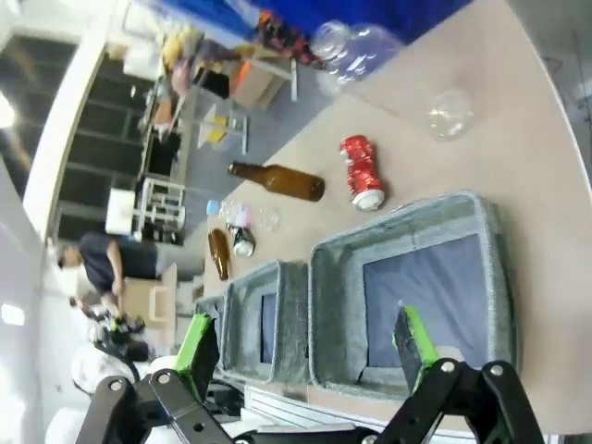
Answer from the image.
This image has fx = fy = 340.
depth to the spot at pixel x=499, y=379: 3.5 in
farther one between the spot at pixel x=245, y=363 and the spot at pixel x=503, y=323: The spot at pixel x=245, y=363
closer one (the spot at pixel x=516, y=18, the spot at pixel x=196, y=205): The spot at pixel x=516, y=18
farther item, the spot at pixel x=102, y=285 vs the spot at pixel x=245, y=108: The spot at pixel x=245, y=108
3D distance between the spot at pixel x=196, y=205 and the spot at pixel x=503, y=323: 170.8 in
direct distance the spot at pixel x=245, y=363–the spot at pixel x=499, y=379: 29.6 in
